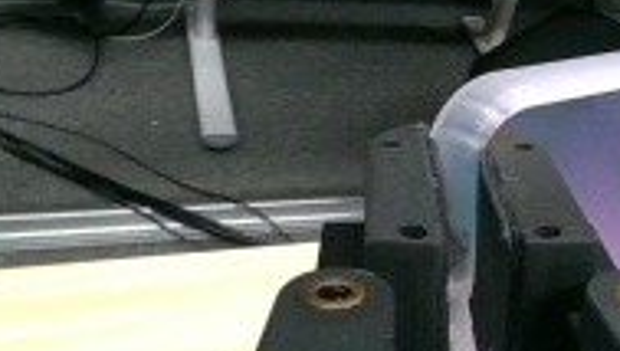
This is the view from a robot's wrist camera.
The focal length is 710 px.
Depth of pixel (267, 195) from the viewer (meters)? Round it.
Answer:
1.4 m
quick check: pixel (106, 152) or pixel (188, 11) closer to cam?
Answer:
pixel (106, 152)
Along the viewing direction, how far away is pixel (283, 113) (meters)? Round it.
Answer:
1.5 m
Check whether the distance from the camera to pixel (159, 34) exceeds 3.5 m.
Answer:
no
